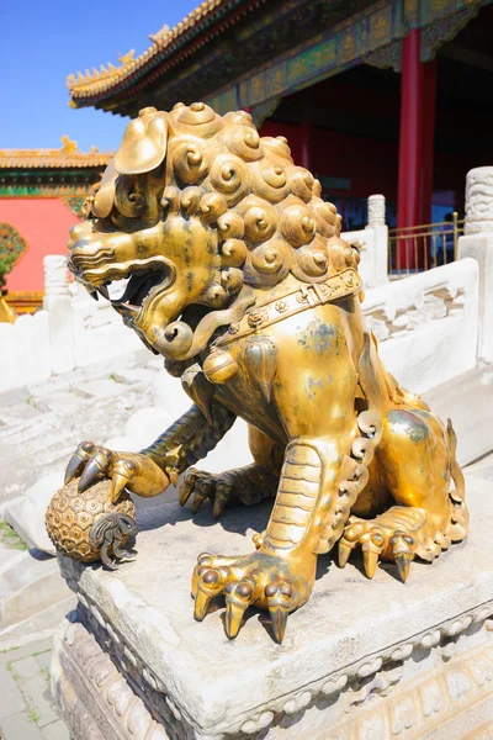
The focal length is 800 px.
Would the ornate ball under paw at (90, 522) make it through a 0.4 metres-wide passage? Yes
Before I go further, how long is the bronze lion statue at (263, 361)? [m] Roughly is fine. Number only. 1.5
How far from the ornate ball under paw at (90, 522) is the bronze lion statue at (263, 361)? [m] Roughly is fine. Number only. 0.8
